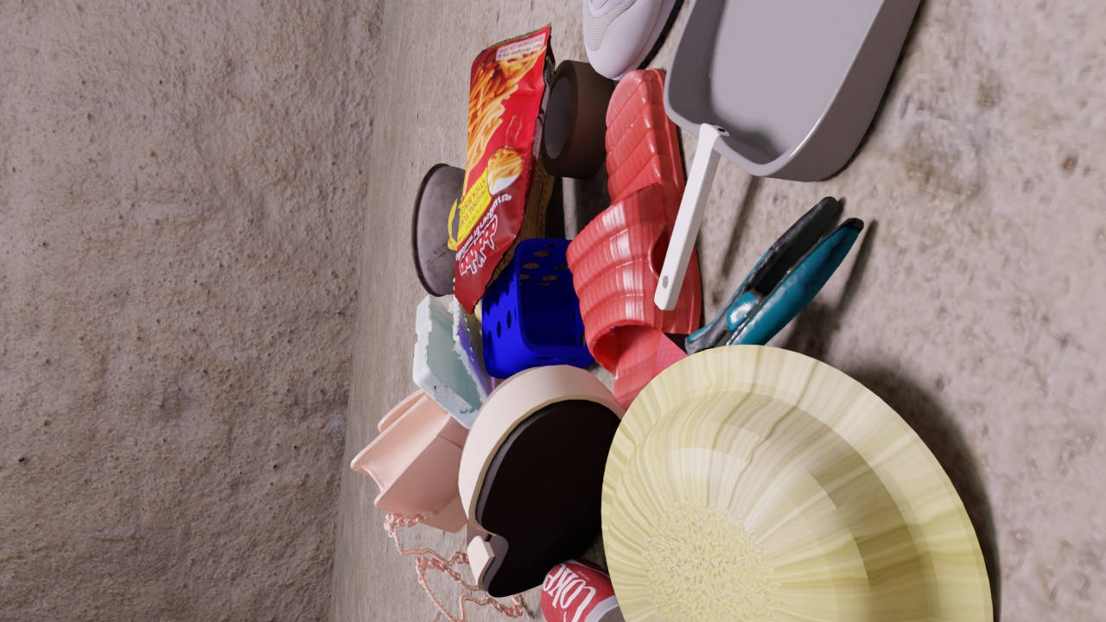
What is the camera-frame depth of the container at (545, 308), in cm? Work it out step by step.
Edges: (538, 238), (538, 366)
Physical size across the view ≈ 9.9 cm
Size in pixels = 366 − 238 = 128 px
Focal length ≈ 790 px
Depth = focal length × physical size / size in pixels = 790 × 9.9 / 128 = 61.1 cm
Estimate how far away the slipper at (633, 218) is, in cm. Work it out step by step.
Edges: (613, 90), (657, 375)
Physical size across the view ≈ 18.8 cm
Size in pixels = √((657 − 613)² + (375 − 90)²) = 288 px
Depth = focal length × physical size / size in pixels = 790 × 18.8 / 288 = 51.6 cm
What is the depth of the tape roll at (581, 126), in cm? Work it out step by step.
Edges: (584, 62), (568, 178)
Physical size across the view ≈ 9.6 cm
Size in pixels = √((584 − 568)² + (178 − 62)²) = 117 px
Depth = focal length × physical size / size in pixels = 790 × 9.6 / 117 = 64.8 cm
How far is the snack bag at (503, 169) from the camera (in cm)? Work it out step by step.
Edges: (507, 40), (472, 311)
Physical size across the view ≈ 21.3 cm
Size in pixels = √((507 − 472)² + (311 − 40)²) = 273 px
Depth = focal length × physical size / size in pixels = 790 × 21.3 / 273 = 61.6 cm
